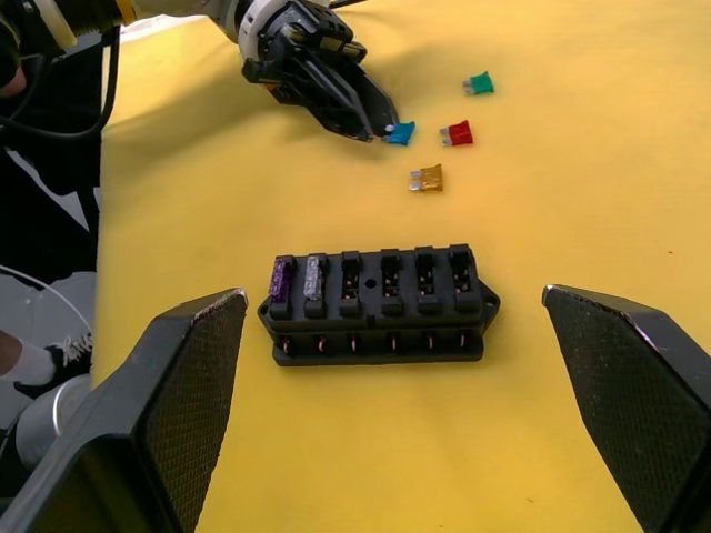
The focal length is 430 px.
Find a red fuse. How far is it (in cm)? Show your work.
Location: (458, 133)
Edges: (443, 136), (471, 131)
Apparent size = sqrt((471 - 443)^2 + (136 - 131)^2) = 28 px
Real size ≈ 1.6 cm
Distance from the camera = focal length * real size / apparent size = 430 * 1.6 / 28 = 24.6 cm
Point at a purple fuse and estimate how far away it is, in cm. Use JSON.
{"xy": [282, 274], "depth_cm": 19.0}
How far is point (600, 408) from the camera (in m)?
0.082
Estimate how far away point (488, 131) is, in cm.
25.7
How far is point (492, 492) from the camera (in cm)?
15.3
